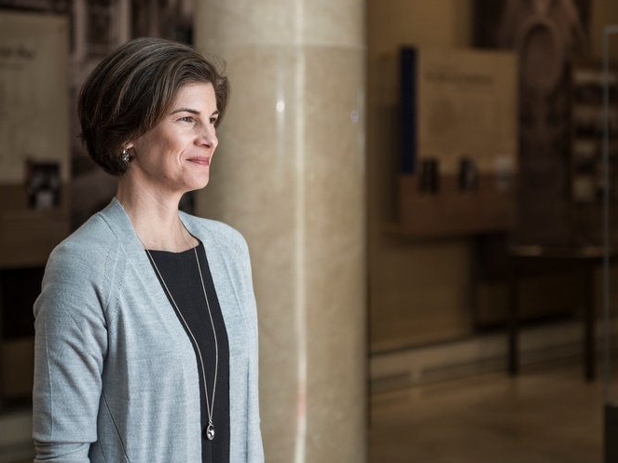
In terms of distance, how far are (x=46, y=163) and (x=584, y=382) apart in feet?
17.1

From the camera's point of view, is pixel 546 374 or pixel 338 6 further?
pixel 546 374

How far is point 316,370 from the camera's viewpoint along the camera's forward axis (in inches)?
197

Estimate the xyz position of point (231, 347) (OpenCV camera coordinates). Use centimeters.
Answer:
(-15, 23, 239)

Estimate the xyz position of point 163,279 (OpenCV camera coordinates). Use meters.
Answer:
(-0.28, 0.09, 2.32)

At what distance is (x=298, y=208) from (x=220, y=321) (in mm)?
2565

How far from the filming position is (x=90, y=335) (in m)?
2.20

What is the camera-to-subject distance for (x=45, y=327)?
220 centimetres

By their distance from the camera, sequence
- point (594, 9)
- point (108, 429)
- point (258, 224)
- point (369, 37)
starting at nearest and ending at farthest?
point (108, 429), point (258, 224), point (369, 37), point (594, 9)

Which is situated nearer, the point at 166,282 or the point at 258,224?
the point at 166,282

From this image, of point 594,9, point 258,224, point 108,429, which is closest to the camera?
point 108,429

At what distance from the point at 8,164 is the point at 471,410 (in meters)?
3.99

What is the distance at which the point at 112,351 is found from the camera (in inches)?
87.9

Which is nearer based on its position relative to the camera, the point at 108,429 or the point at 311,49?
the point at 108,429

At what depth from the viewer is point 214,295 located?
2.41m

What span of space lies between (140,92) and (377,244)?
8.06 meters

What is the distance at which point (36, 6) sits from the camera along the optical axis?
26.1 ft

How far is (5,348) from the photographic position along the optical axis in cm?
794

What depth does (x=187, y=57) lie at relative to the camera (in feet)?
7.50

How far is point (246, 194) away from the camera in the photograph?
491cm

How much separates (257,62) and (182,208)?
3.80 metres

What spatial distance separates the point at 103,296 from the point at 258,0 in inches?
113

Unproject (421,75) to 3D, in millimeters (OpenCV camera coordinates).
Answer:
(979, -1351, 10392)
